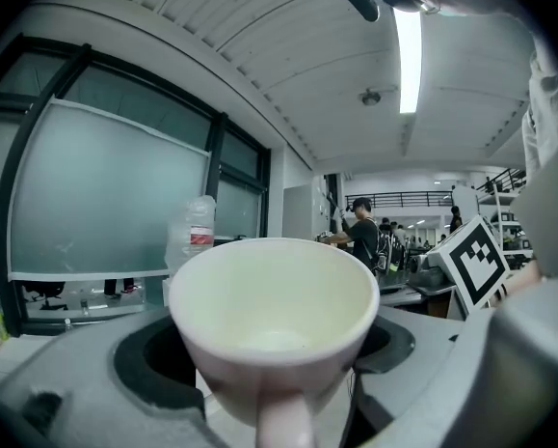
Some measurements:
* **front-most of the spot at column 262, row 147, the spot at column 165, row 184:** spot at column 165, row 184
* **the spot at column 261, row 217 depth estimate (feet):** 6.6
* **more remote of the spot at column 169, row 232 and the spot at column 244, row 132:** spot at column 244, row 132
